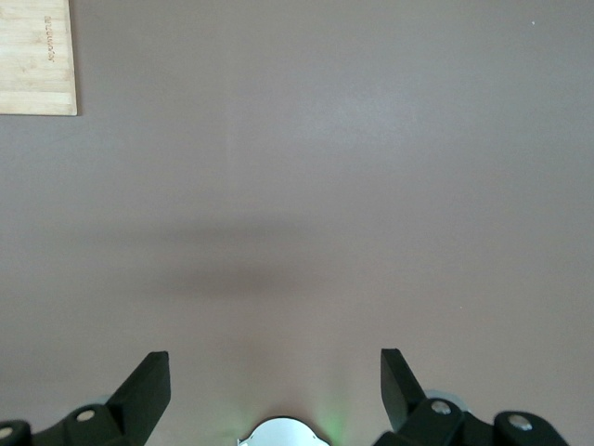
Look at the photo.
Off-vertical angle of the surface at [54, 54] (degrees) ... 87
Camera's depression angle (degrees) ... 80
